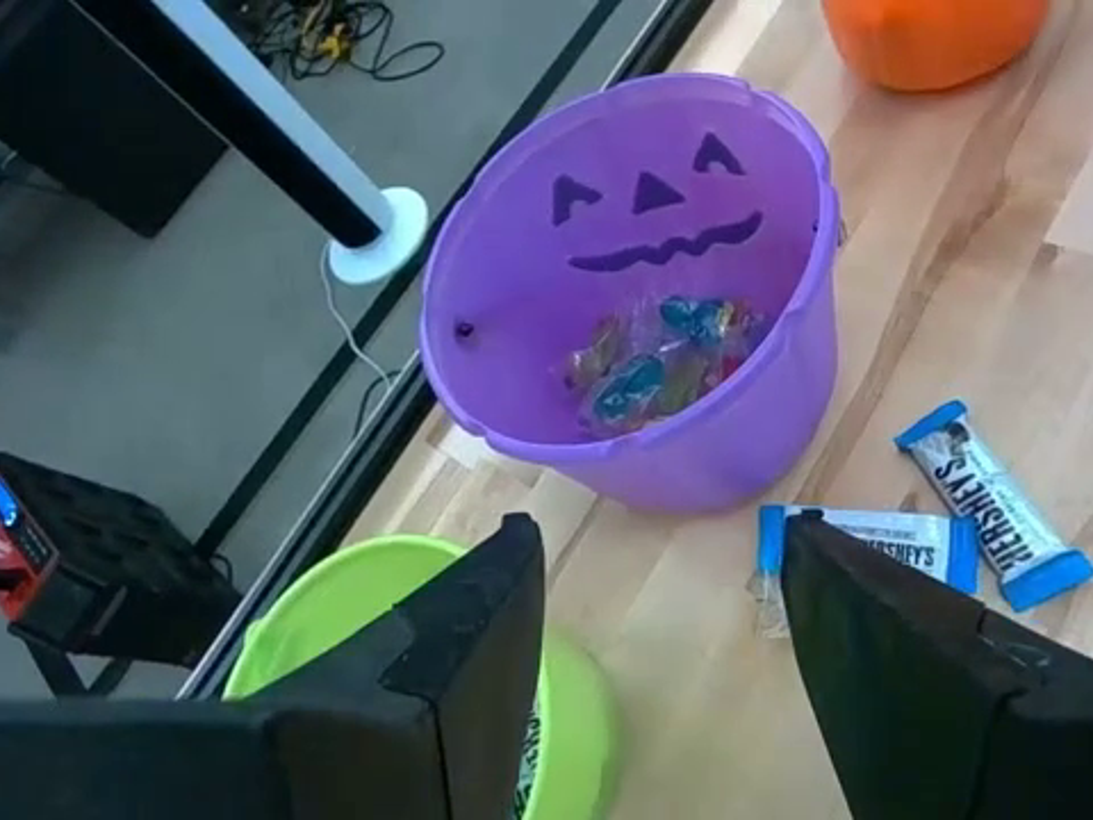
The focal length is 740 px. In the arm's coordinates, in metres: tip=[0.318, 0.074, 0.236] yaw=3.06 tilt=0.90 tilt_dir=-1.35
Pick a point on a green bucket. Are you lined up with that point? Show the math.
Green bucket: at (376, 570)
Where the gripper would land if it went straight down: (829, 722)
Error right in the picture ≈ -0.167 m
Error up in the picture ≈ 0.057 m
Picture right, in the arm's axes = (cos(yaw), sin(yaw)) = (cos(3.06), sin(3.06)) = (-0.997, 0.082)
Picture up, in the arm's axes = (-sin(yaw), cos(yaw)) = (-0.082, -0.997)
Move = error right × picture right + error up × picture up = -0.167 × (-0.997, 0.082) + 0.057 × (-0.082, -0.997) = (0.162, -0.071) m
Goal = tip + move = (0.318, 0.074) + (0.162, -0.071) = (0.480, 0.003) m
Length of the move = √(0.162² + (-0.071)²) = 0.177 m
Lined up (within 0.02 m)? 0.177 ≥ 0.02, so no
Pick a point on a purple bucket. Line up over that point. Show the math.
Purple bucket: at (654, 197)
Where the gripper would land if it went straight down: (829, 722)
Error right in the picture ≈ -0.044 m
Error up in the picture ≈ 0.243 m
Picture right, in the arm's axes = (cos(yaw), sin(yaw)) = (cos(3.06), sin(3.06)) = (-0.997, 0.082)
Picture up, in the arm's axes = (-sin(yaw), cos(yaw)) = (-0.082, -0.997)
Move = error right × picture right + error up × picture up = -0.044 × (-0.997, 0.082) + 0.243 × (-0.082, -0.997) = (0.024, -0.246) m
Goal = tip + move = (0.318, 0.074) + (0.024, -0.246) = (0.342, -0.172) m
Length of the move = √(0.024² + (-0.246)²) = 0.247 m
Lined up already (within 0.02 m)? 0.247 ≥ 0.02, so no
